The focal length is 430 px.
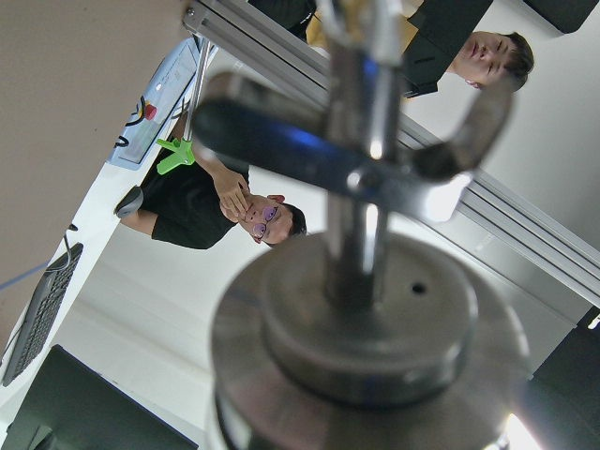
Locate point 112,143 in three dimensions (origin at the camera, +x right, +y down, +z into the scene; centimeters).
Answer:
(-24.6, -10.4, 56.7)

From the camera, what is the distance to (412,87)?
1.183 meters

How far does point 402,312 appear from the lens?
0.128 meters

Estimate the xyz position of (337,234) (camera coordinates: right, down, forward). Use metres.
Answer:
(0.010, 0.003, 0.119)

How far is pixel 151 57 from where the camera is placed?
0.514 m

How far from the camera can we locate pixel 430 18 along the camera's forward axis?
1.132 metres

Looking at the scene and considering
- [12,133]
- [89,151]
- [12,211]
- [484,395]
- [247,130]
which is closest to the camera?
[247,130]

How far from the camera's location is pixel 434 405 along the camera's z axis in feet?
0.381

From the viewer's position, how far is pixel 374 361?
11.5 cm

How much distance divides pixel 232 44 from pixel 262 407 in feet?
1.610

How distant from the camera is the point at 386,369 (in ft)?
0.373

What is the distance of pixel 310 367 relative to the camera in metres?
0.117

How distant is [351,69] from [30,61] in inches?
12.24

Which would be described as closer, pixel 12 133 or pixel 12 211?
pixel 12 133

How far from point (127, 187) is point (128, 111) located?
25.82 inches

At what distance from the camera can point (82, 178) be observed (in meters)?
0.542

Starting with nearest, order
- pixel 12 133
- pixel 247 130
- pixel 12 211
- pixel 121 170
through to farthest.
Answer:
pixel 247 130, pixel 12 133, pixel 12 211, pixel 121 170

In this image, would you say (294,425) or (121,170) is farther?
(121,170)

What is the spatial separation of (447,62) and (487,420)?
3.933 feet

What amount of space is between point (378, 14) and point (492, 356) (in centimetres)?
9.9

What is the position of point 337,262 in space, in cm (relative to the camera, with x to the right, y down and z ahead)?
(1.0, 1.1, 12.4)

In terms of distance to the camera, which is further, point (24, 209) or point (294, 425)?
point (24, 209)

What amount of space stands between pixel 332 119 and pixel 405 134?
0.467 metres
